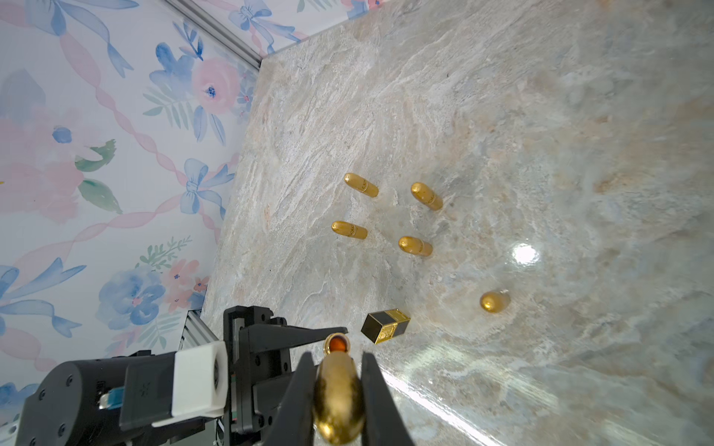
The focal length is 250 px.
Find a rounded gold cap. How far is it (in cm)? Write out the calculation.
Position in the image: (339, 394)
Opposite edges: (313, 399), (363, 396)
Apparent size = √((363 - 313)² + (399 - 396)²) = 50 px
Physical size ≈ 1.5 cm
Distance from the camera = focal length · physical size / apparent size = 250 · 1.5 / 50 = 7.5 cm
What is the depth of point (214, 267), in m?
0.683
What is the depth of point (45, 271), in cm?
50.4
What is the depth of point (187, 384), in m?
0.133
